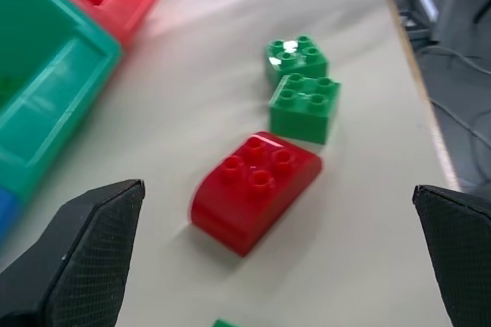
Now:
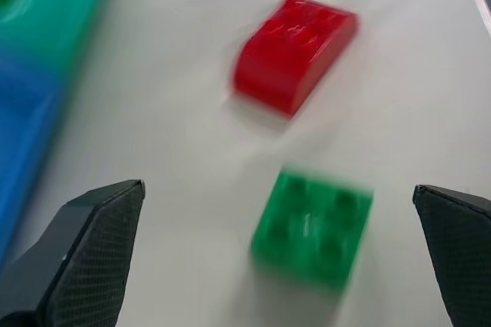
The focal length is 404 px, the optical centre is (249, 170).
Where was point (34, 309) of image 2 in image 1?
on the gripper
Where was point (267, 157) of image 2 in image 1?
[213, 299]
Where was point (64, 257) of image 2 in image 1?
on the gripper
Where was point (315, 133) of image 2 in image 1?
[265, 275]
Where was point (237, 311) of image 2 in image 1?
out of view
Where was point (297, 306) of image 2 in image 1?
out of view
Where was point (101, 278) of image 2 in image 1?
on the gripper
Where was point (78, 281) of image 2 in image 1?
on the gripper
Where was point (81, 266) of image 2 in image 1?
on the gripper
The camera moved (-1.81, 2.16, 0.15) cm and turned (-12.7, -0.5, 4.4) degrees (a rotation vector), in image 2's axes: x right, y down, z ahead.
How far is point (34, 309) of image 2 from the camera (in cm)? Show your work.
In image 1: it moves with the camera, so can't triangulate
Depth ≈ 5.5 cm
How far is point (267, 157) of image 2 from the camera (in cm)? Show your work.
In image 1: (213, 299)
Lens distortion: small
Corrected for the turn = (213, 299) rotated by (12.7, 0.5, -4.4) degrees = (224, 208)
Disparity in y = 208 − 157 = 51 px
Pixels from centre = 208 − 170 = 38 px
Depth = (focal length × move down − pixels from centre × move ahead) / disparity = (404 × 2.16 − 38 × 0.15) / 51 = (872.64 − 5.7) / 51 = 866.94 / 51 = 17.0 cm
